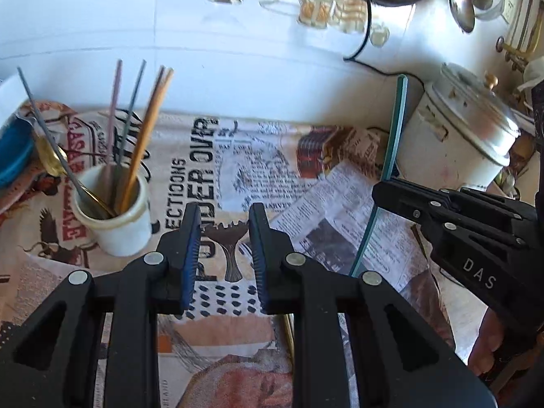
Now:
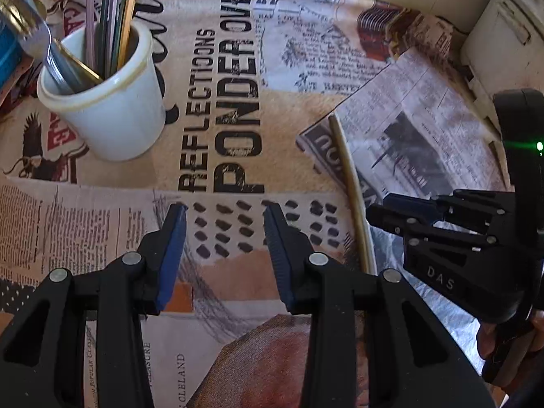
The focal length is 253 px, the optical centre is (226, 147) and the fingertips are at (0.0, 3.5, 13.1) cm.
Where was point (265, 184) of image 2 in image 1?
[217, 276]
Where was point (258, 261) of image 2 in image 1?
[213, 321]
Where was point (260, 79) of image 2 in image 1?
[216, 202]
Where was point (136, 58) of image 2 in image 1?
[138, 202]
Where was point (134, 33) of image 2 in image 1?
[137, 184]
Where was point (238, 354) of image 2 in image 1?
[203, 380]
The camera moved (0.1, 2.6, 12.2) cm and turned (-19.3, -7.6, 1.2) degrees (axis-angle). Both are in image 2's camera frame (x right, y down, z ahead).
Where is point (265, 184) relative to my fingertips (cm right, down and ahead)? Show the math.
In image 1: (217, 276)
Lens distortion: too large to triangulate
Estimated depth ~ 20.3 cm
Right of the camera = (x - centre x) * depth / focal length = (265 - 226) * 20.3 / 253 = 3.1 cm
Down from the camera = (y - centre y) * depth / focal length = (184 - 147) * 20.3 / 253 = 3.0 cm
From the fingertips = (right, down, depth) - fingertips = (3.1, 3.0, 20.3) - (0.0, 3.5, 13.1) = (3.1, -0.5, 7.2) cm
Between the fingers? no
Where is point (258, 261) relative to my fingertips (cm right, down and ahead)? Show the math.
In image 1: (213, 321)
Lens distortion: too large to triangulate
Estimated depth ~ 17.4 cm
Right of the camera ~ 2.4 cm
Down from the camera ~ 8.5 cm
From the fingertips = (right, down, depth) - fingertips = (2.4, 8.5, 17.4) - (0.0, 3.5, 13.1) = (2.4, 5.0, 4.3) cm
Between the fingers? no
